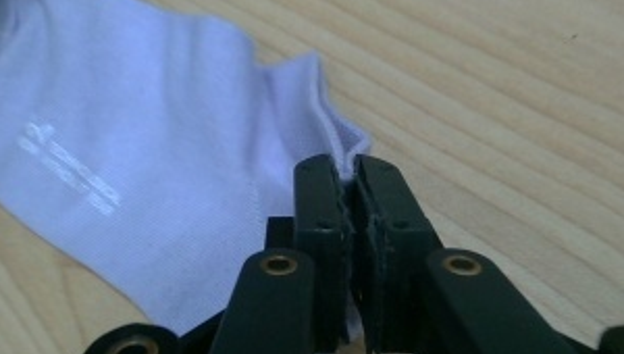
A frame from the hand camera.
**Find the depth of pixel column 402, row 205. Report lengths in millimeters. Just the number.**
83

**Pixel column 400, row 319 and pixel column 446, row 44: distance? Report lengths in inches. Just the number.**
4.0

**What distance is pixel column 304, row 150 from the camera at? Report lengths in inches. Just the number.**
4.5

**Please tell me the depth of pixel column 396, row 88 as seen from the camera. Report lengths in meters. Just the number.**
0.141

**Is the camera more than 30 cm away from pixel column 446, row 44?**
no

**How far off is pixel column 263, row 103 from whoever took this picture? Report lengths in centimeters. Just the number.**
12.6

